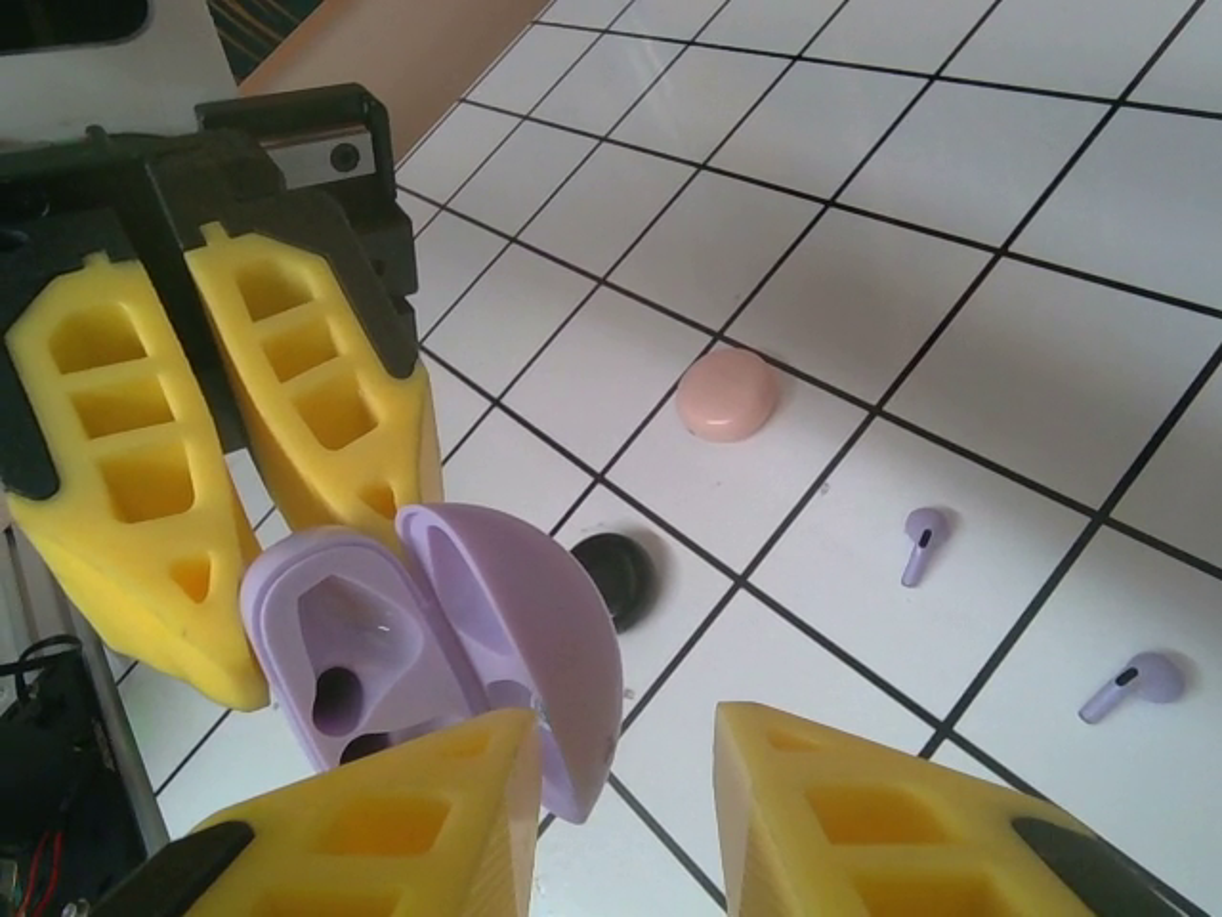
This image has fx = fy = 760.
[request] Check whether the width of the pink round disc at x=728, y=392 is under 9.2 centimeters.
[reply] Yes
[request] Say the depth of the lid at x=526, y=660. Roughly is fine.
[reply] 9 centimeters
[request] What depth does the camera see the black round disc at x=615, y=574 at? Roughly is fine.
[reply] 35 centimeters
